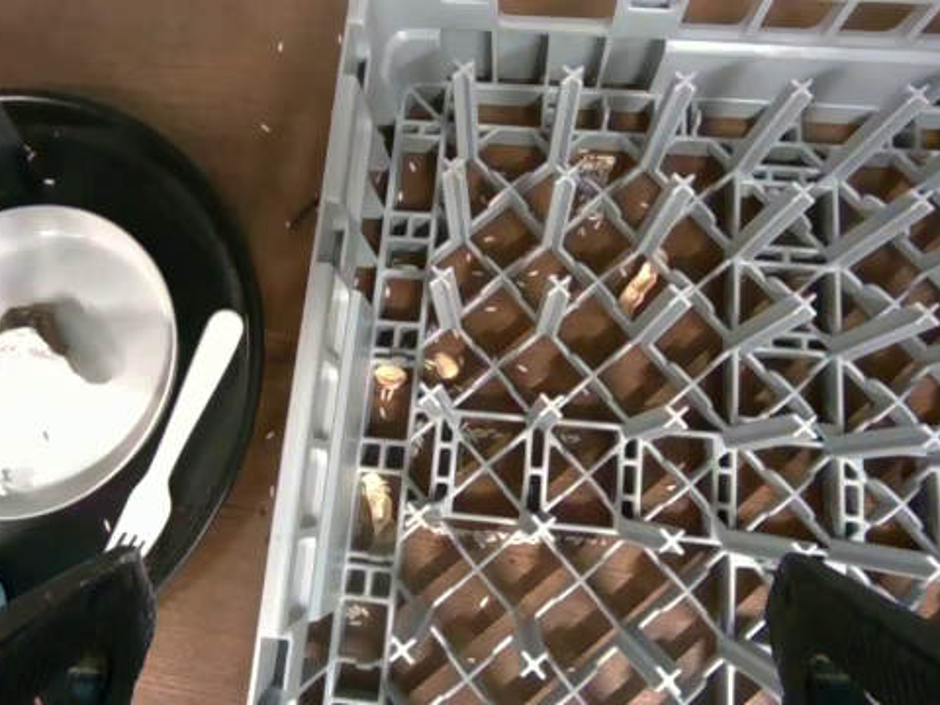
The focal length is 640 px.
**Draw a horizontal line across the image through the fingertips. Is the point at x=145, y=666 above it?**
Nope.

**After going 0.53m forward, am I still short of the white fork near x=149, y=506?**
Nope.

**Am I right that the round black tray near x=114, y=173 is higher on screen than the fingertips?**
Yep.

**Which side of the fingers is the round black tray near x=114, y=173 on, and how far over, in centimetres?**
22.1cm to the left.

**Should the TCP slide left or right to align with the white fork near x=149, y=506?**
Left.

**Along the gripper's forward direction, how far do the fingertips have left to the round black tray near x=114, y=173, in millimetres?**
About 348mm.

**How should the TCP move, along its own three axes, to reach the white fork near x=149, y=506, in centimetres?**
17.1cm to the left; 15.6cm down; 21.5cm forward.

